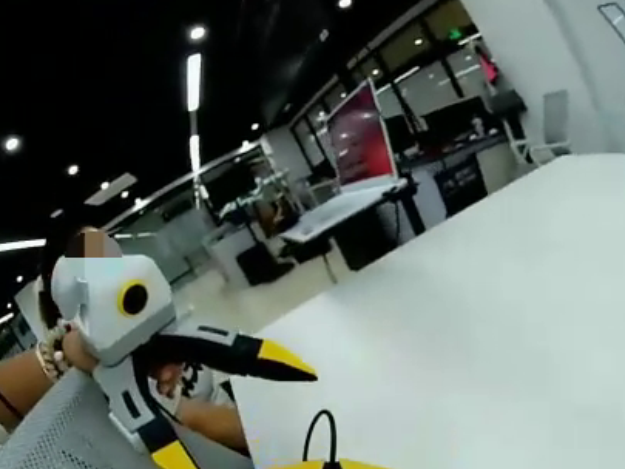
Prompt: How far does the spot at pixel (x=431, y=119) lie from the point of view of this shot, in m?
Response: 2.97 m

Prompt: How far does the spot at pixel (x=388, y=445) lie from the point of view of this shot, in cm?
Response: 21 cm

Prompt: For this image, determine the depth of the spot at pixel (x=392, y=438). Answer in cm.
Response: 22 cm

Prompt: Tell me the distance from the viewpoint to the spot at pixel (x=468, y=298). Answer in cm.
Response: 36 cm

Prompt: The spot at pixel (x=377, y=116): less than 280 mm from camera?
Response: No

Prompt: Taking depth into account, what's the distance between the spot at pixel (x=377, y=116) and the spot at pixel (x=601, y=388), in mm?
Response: 627 mm

